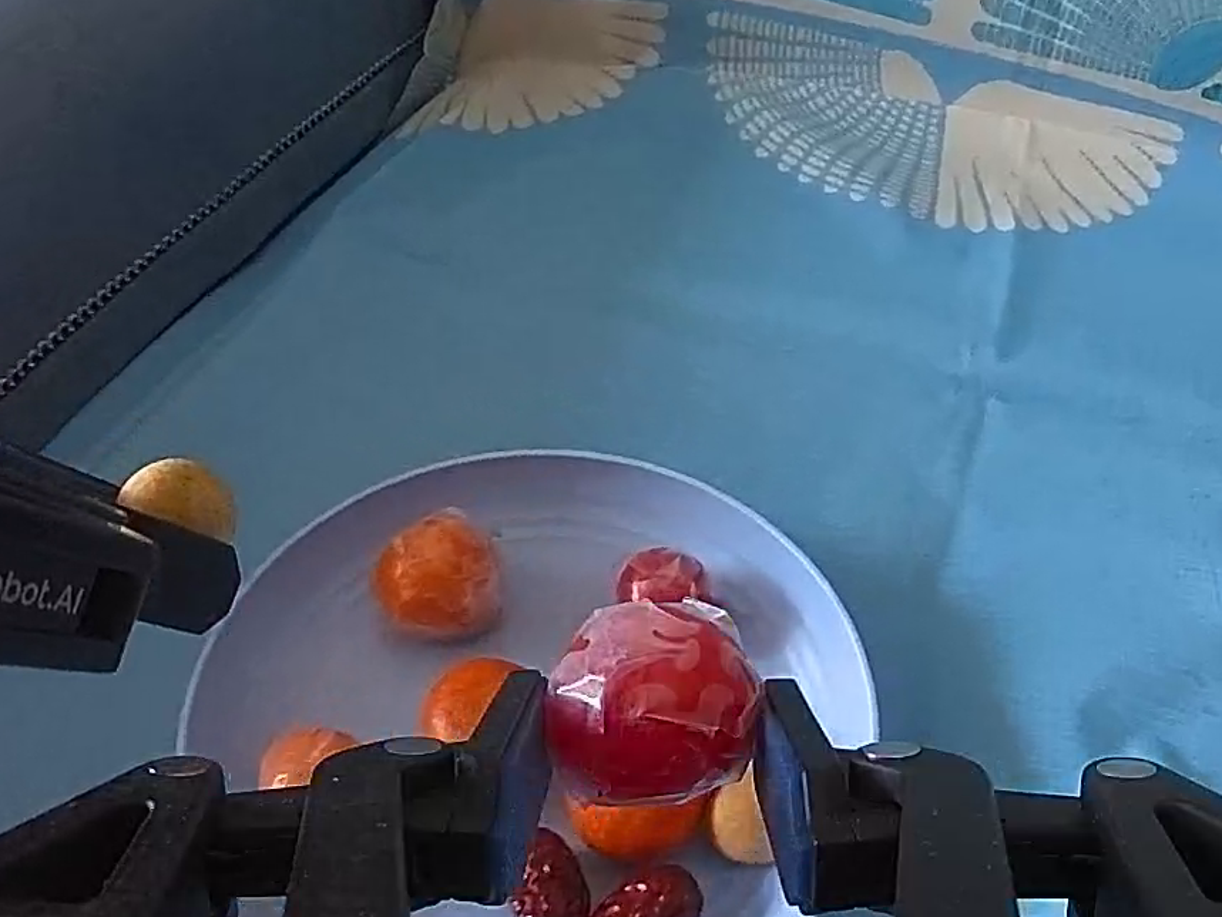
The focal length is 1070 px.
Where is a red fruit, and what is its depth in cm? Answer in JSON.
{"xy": [651, 708], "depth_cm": 12.7}
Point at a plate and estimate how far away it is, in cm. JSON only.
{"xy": [304, 644], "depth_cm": 31.2}
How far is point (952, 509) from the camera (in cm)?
36.4
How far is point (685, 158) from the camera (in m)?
0.523
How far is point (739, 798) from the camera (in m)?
0.264
